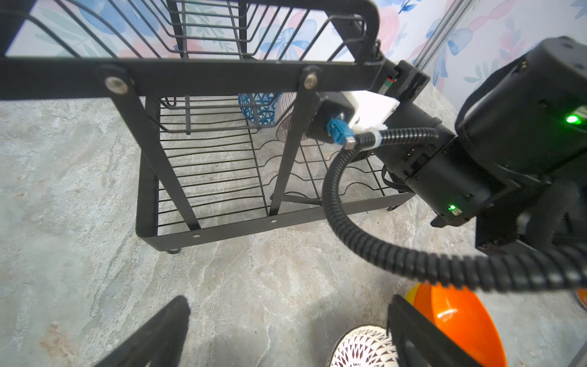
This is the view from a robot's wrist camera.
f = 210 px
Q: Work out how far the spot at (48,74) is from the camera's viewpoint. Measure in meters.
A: 0.082 meters
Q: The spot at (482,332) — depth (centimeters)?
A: 26.1 centimeters
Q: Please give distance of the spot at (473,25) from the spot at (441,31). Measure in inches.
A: 2.9 inches
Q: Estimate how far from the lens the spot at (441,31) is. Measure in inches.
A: 24.5 inches
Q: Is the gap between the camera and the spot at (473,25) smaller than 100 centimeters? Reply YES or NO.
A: YES
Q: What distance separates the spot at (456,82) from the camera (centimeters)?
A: 63.8 centimeters
